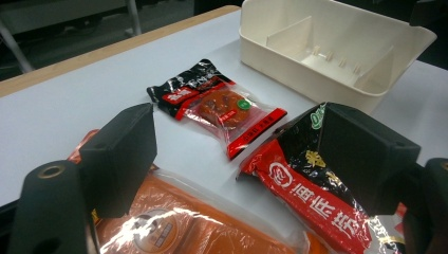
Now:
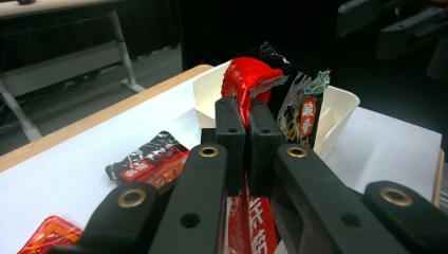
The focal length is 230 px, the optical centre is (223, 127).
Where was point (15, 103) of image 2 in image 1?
[13, 41]
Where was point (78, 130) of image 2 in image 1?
[104, 55]
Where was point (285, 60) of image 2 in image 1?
moved
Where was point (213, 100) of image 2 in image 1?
[258, 32]
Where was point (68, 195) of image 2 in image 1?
[105, 114]
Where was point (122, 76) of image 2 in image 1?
[125, 26]
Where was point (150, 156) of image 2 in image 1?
[191, 83]
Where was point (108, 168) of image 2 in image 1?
[149, 91]
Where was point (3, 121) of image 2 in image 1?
[1, 62]
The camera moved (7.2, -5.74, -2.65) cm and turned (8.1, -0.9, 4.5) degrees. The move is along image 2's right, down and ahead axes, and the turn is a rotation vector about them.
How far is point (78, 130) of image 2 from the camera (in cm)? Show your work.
In image 1: (104, 55)
Lens distortion: small
Without the rotation = (104, 55) rotated by (-8.1, 0.9, -4.5) degrees = (108, 99)
Parallax in y = 99 − 130 = -31 px
Pixels from centre = 99 − 127 = -28 px
Depth = (focal length × move down − pixels from centre × move ahead) ÷ parallax = (230 × (-5.74) − (-28) × (-2.65)) ÷ (-31) = (-1320.2 − 74.2) ÷ (-31) = -1394.4 ÷ (-31) = 45.0 cm
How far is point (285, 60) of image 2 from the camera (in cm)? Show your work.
In image 1: it moved, so can't triangulate
Depth by eye ≈ 13.2 cm
